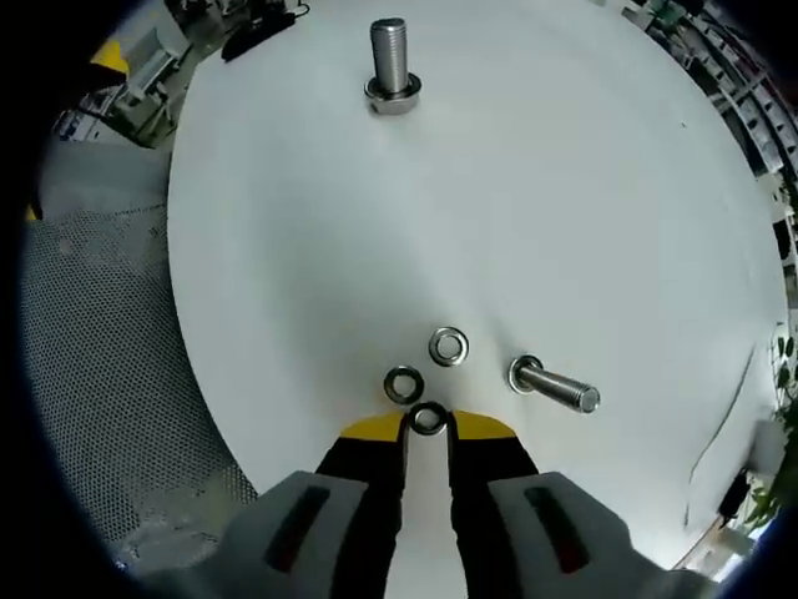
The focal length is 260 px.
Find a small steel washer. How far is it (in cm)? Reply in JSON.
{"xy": [444, 333], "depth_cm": 12.7}
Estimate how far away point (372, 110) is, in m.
0.14
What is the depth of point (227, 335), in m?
0.13
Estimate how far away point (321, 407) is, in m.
0.12
